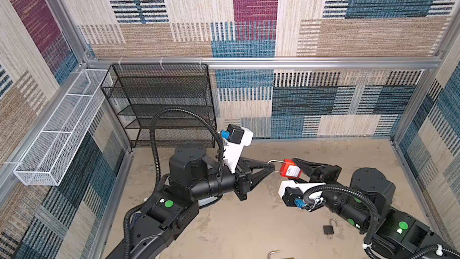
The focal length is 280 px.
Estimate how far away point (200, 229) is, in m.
0.965
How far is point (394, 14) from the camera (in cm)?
88.0
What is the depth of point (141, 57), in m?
0.960
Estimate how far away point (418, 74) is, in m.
1.057
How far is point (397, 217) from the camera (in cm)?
50.7
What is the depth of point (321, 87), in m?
1.096
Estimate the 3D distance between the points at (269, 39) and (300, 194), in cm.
58.8
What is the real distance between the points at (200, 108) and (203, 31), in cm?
32.1
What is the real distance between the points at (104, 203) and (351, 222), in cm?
92.7
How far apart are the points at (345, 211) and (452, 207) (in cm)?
64.1
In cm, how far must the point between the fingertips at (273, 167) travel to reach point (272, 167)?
0.7
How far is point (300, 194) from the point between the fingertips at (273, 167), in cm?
8.7
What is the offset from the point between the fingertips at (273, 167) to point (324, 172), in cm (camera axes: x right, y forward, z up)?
9.6, -8.1, -1.1
